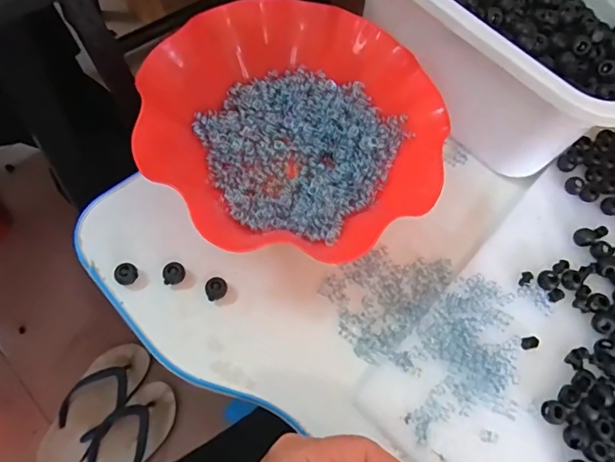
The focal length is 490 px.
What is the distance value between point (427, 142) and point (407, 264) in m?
0.10

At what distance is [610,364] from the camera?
1.152 ft

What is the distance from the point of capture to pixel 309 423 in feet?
1.09

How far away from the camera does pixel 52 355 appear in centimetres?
93.5

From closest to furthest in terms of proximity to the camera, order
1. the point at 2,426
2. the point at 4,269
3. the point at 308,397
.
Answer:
the point at 308,397 → the point at 2,426 → the point at 4,269

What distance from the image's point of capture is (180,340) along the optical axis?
34.1 cm

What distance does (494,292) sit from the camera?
0.37 meters

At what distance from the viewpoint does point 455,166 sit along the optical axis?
436mm

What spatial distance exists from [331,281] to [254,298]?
0.06 m

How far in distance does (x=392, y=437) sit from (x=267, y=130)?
25.5 cm

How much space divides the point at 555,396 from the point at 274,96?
12.47 inches

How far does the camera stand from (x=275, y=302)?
0.36m

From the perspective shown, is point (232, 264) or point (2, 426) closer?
point (232, 264)

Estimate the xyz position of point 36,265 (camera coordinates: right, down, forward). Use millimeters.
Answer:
(-547, 69, 988)

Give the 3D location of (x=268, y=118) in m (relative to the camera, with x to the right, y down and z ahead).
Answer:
(-0.033, -0.095, 0.416)

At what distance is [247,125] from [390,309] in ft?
0.62

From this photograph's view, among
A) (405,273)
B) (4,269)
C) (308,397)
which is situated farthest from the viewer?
(4,269)

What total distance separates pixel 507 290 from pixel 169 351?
254mm

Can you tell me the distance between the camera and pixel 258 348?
1.132 feet

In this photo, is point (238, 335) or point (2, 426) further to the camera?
point (2, 426)

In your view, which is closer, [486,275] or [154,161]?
[154,161]

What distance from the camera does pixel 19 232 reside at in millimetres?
1002

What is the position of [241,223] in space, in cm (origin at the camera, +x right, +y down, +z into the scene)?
(-4.8, -0.5, 35.1)
